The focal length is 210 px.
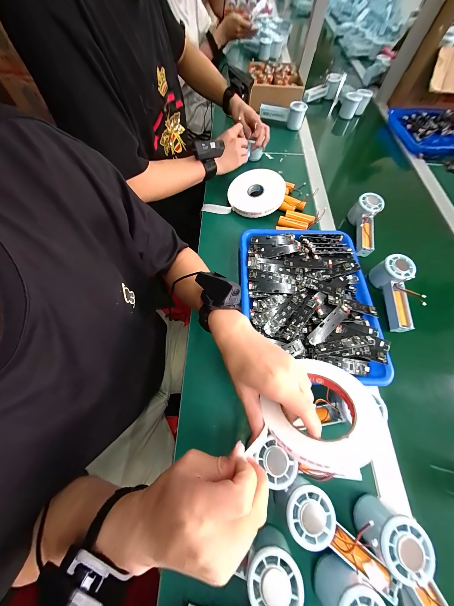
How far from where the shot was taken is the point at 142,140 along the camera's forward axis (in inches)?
17.30

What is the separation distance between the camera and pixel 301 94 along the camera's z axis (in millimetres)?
716

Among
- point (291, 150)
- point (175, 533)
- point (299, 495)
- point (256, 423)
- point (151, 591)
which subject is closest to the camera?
point (175, 533)

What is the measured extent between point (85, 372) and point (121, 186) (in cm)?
22.2

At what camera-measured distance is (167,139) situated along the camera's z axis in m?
0.502

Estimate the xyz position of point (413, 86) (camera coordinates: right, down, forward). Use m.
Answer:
(0.687, -0.798, 0.760)

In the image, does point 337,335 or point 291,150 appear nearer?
point 337,335

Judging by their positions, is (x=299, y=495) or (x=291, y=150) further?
(x=291, y=150)

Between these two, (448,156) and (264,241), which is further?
(448,156)

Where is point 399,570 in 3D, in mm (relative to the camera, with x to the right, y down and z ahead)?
(186, 288, 222)

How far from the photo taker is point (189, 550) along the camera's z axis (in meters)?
0.149

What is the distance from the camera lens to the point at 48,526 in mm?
236

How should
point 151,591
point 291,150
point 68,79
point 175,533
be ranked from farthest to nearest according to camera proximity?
point 291,150
point 151,591
point 68,79
point 175,533

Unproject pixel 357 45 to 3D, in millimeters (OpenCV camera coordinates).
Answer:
(681, -1339, 1073)

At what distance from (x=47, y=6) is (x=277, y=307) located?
500 mm

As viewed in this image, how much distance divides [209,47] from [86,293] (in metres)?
1.355

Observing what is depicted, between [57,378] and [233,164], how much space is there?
58.9cm

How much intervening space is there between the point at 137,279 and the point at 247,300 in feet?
0.677

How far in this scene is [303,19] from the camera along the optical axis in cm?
148.2

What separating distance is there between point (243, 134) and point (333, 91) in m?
0.630

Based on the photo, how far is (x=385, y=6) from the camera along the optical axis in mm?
1183

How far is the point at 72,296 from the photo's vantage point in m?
0.202

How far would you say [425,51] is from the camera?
71.7cm
